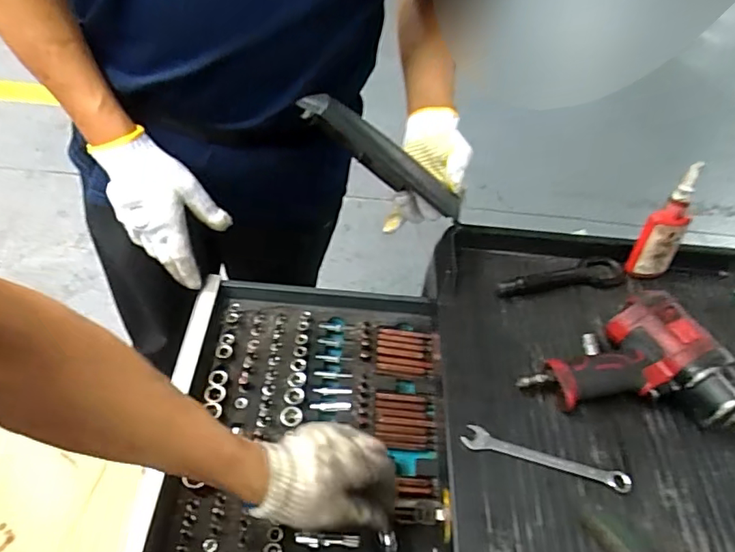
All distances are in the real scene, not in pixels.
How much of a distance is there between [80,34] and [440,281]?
0.487 metres

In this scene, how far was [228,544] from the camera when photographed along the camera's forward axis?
0.547m

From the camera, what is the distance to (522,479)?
20.80 inches

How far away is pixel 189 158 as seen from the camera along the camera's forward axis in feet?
2.285

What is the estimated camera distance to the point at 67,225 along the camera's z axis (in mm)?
2012

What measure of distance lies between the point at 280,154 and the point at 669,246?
51.0 cm

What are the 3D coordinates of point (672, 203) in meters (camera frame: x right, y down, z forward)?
(0.366, -0.086, 0.645)

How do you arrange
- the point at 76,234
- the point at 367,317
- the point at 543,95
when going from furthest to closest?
the point at 76,234
the point at 543,95
the point at 367,317

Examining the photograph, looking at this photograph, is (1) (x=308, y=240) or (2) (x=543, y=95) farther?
(2) (x=543, y=95)

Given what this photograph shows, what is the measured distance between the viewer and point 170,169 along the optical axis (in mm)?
645

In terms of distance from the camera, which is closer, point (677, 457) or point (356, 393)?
point (677, 457)

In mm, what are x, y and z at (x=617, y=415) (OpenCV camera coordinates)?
(271, 150, 582)

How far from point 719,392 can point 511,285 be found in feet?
0.801

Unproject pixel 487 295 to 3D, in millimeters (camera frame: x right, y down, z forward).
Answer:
(148, 24, 664)

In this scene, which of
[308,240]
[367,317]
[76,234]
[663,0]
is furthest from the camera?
[76,234]

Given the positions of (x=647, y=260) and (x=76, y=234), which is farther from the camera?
(x=76, y=234)

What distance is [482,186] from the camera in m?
2.211

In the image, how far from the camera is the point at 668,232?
0.664 meters

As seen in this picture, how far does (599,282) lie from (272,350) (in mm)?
434

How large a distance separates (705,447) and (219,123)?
0.638 meters

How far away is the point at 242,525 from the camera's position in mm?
559

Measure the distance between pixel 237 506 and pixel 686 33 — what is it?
153.4 cm

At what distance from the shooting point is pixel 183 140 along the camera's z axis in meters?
0.670
